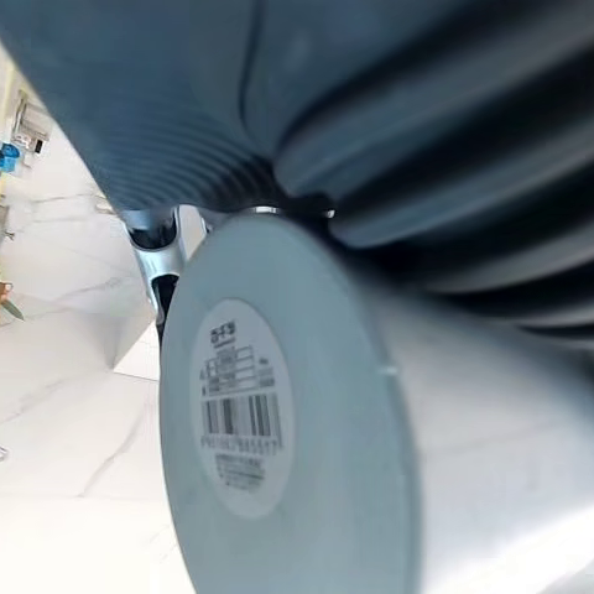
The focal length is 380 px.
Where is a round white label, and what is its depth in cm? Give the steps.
Position in the image: (241, 399)
Opposite edges: (242, 301), (242, 515)
Size in pixels = 515 - 301 = 214 px
Physical size ≈ 4.6 cm
Depth = focal length · physical size / size in pixels = 380 · 4.6 / 214 = 8.2 cm
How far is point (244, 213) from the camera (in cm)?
7.7
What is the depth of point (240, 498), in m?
0.082
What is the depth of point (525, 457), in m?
0.061
